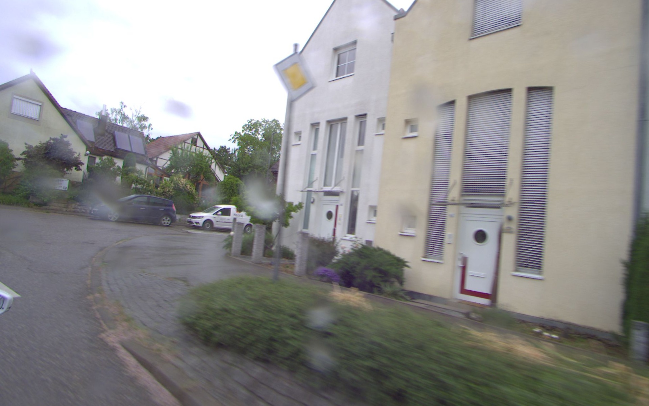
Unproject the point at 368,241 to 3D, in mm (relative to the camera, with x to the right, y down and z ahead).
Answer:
(1210, 795, 9521)

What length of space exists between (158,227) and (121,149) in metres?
16.3

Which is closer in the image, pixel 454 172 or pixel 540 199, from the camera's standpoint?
pixel 540 199

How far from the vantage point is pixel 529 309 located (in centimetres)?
702

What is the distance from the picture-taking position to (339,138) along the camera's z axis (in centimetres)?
1202

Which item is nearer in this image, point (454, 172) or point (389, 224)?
point (454, 172)

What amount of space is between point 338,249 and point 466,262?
3.39 metres

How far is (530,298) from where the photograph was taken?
703cm

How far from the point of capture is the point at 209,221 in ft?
71.1

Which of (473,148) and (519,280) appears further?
(473,148)

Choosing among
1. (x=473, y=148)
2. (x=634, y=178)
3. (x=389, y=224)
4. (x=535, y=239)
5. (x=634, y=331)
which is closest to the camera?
(x=634, y=331)

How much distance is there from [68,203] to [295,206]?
15.2 m

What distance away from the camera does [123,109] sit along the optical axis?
64.7m

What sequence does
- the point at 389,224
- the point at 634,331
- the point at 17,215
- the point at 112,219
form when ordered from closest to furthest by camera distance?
the point at 634,331, the point at 389,224, the point at 17,215, the point at 112,219

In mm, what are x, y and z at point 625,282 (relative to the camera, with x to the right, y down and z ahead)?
(5155, 1158, 5741)

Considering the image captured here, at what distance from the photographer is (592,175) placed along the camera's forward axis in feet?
21.6

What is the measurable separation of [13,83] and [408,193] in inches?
1004

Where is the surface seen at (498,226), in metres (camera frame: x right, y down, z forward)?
(4.01, 0.32, 7.75)

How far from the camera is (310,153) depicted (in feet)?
42.2

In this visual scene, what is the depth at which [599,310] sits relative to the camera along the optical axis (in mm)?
6279

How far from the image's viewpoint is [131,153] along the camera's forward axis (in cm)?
3137

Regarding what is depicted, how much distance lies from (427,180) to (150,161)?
3101 centimetres

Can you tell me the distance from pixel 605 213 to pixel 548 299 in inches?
75.5
